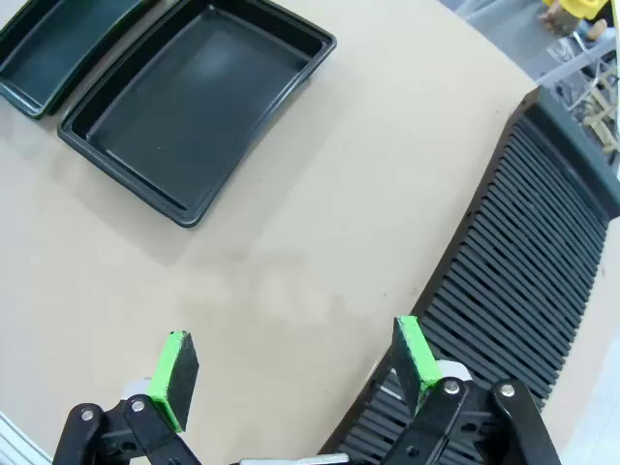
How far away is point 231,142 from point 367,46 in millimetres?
162

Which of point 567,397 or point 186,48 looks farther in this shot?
point 567,397

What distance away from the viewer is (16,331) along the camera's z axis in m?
0.203

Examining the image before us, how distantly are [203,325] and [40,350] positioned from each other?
140mm

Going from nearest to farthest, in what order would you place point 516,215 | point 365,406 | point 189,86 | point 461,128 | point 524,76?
point 365,406 < point 189,86 < point 516,215 < point 461,128 < point 524,76

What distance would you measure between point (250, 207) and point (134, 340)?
13.0 cm

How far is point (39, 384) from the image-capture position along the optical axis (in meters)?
0.201

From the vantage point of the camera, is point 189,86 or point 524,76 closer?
point 189,86

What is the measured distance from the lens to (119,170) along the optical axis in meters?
0.211

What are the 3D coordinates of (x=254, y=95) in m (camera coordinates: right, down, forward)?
(-0.044, -0.114, 0.261)

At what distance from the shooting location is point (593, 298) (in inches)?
12.30

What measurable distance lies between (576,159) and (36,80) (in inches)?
20.97

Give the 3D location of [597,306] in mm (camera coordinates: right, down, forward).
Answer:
(341, 80, 313)

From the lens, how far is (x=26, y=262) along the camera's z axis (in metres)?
0.212

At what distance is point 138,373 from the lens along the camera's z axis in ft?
0.726

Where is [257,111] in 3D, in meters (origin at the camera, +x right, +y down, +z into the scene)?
(-0.041, -0.099, 0.260)

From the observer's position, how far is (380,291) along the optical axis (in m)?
0.263

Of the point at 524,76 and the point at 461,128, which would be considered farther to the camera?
the point at 524,76

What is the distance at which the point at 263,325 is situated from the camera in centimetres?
24.4

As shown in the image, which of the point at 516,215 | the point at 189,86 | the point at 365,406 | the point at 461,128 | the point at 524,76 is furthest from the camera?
the point at 524,76

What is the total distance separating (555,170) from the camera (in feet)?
0.965

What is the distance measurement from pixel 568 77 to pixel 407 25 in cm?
174.4

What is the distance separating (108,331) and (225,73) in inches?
8.70
